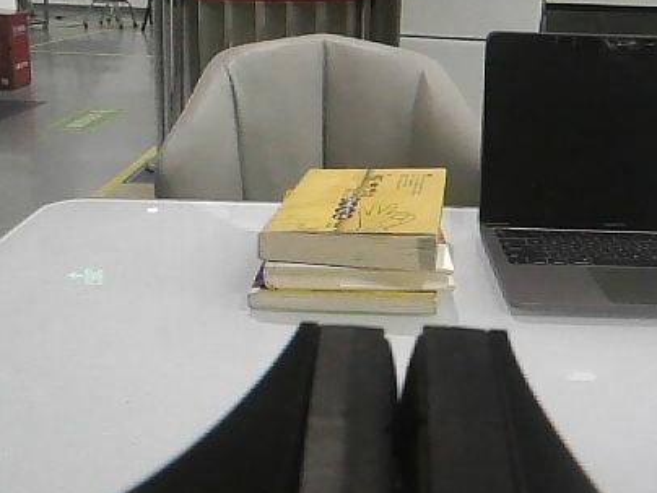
[request] Kindly provide the distance between the spot at (x=408, y=59) and the spot at (x=313, y=435). Use inches.
[reply] approximately 45 in
[request] From this vantage point, how far off is the spot at (x=313, y=435) in inches?
[reply] approximately 4 in
[request] Depth reading at the spot at (x=519, y=334) in inches?
[reply] approximately 24 in
[request] How far from the camera would you say the spot at (x=285, y=394) is in inches?
[reply] approximately 4 in
[request] Between the spot at (x=408, y=59) and the spot at (x=111, y=423), which is at greater depth?
[reply] the spot at (x=408, y=59)
[request] Work out whether the spot at (x=540, y=54) or the spot at (x=625, y=314) is the more distant one.
[reply] the spot at (x=540, y=54)
[request] Tell me how far it is between the spot at (x=111, y=423) and the spot at (x=519, y=334). Use inches.
[reply] approximately 12 in
